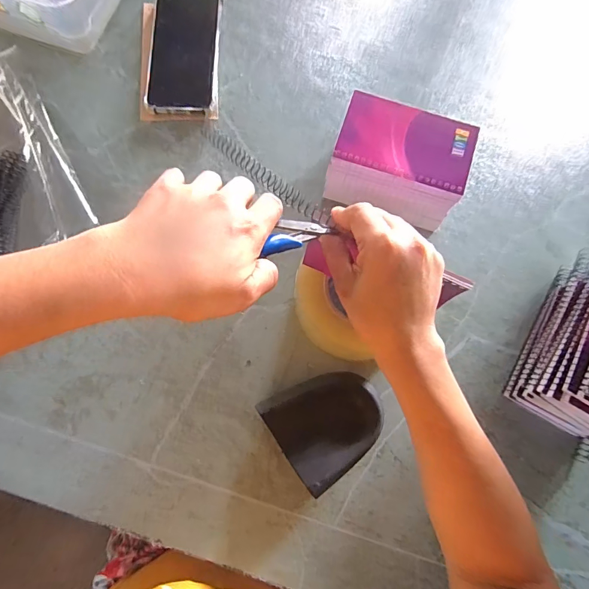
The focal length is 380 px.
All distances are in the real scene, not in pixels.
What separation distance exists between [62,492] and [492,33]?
2.410 ft

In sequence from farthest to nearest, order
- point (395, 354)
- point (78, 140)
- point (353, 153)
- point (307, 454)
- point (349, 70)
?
point (349, 70) > point (78, 140) > point (353, 153) > point (307, 454) > point (395, 354)

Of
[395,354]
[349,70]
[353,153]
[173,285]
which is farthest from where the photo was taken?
[349,70]

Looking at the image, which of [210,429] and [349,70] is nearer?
[210,429]

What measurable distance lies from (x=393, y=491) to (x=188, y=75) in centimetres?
52.1

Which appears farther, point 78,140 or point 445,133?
point 78,140

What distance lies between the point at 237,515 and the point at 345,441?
0.423ft

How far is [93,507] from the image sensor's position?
1.122ft

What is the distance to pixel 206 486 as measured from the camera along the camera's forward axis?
0.35 m

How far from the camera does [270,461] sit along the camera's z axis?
358 millimetres

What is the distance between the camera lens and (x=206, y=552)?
0.33m

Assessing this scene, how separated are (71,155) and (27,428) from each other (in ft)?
1.00

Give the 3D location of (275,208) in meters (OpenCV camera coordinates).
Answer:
(-0.013, -0.055, 0.257)

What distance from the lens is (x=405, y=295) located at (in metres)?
0.24

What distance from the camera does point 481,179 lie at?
46.1cm

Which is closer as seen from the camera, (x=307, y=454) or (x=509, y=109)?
(x=307, y=454)

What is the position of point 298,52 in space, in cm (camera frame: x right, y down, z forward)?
(0.5, -29.9, 51.4)

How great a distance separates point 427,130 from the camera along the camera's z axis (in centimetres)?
39.5

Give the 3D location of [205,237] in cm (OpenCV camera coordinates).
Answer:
(-4.9, -2.9, 21.0)

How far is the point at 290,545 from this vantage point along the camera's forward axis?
1.097ft

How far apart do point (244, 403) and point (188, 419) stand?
58 millimetres

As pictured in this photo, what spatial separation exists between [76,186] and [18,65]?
0.18m

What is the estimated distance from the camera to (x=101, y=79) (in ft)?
1.59
